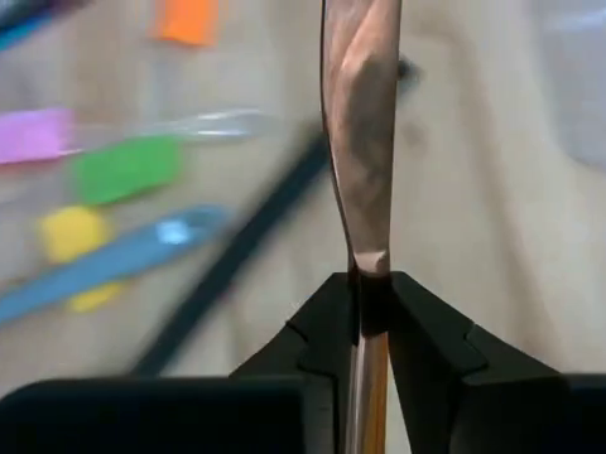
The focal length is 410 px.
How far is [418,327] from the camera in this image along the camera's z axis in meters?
0.07

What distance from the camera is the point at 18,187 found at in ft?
0.86

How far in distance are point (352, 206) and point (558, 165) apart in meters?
0.22

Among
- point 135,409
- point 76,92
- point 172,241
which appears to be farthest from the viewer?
point 76,92

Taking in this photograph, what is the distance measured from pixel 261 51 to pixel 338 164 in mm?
207

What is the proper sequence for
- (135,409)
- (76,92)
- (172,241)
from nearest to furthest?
(135,409)
(172,241)
(76,92)

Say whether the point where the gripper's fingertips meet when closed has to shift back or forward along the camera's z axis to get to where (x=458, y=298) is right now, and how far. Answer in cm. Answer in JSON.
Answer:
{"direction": "forward", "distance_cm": 12.6}

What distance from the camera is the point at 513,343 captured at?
0.23 m

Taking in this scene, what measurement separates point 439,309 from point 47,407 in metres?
0.07

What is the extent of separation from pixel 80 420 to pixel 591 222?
0.28 meters

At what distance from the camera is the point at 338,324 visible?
7.5 cm

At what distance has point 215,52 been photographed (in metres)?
0.27

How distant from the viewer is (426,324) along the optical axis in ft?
0.24

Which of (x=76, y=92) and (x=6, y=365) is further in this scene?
(x=76, y=92)

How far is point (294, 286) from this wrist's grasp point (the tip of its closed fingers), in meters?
0.14

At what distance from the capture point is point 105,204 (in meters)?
0.26

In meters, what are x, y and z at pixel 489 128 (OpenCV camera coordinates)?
(0.118, -0.063, 0.252)

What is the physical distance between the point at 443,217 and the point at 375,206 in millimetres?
164

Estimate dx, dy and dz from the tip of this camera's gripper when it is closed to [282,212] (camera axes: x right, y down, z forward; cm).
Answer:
(-3.2, -2.7, 14.0)

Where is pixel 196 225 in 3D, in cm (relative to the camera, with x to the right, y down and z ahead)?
(-6.1, -0.1, 24.5)

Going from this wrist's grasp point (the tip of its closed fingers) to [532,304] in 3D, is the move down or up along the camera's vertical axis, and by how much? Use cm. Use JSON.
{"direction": "down", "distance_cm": 2.7}

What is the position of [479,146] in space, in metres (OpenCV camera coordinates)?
(0.111, -0.050, 0.250)

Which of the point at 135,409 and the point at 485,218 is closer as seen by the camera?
the point at 135,409

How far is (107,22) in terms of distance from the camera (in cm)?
27.9

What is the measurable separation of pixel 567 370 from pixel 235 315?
19.3 centimetres

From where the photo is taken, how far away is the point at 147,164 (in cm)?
25.7
